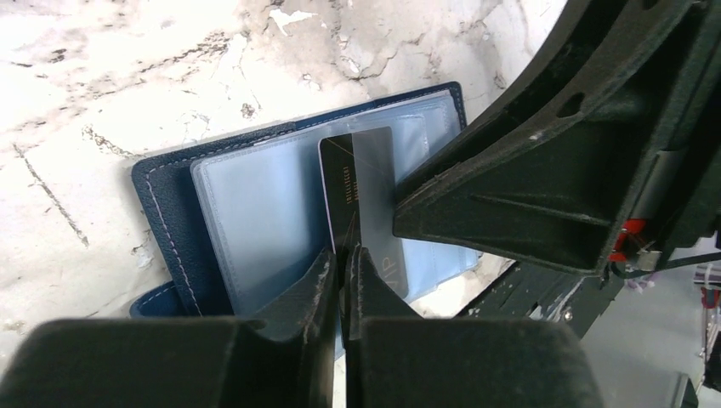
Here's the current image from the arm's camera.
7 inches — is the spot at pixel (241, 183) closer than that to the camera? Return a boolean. True
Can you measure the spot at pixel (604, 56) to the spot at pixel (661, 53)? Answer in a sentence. The real-world distance between the spot at pixel (604, 56) and the spot at pixel (661, 53) is approximately 0.5 inches.
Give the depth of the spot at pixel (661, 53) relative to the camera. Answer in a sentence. Along the camera's viewing axis, the spot at pixel (661, 53) is 4.0 inches out.
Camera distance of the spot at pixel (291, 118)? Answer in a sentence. Measured from the camera, the spot at pixel (291, 118) is 5.8 inches away.
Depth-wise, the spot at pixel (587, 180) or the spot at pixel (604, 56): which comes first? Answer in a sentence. Of the spot at pixel (587, 180) and the spot at pixel (604, 56), the lower depth value goes to the spot at pixel (604, 56).
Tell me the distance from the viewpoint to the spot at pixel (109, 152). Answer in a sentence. The camera sees the spot at pixel (109, 152) at a depth of 4.4 inches.
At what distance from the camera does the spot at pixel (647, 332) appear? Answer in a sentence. The distance between the lens and the spot at pixel (647, 332) is 18.8 inches.
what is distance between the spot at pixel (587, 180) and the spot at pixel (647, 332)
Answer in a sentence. Going straight from the spot at pixel (587, 180) to the spot at pixel (647, 332) covers 19.2 inches.
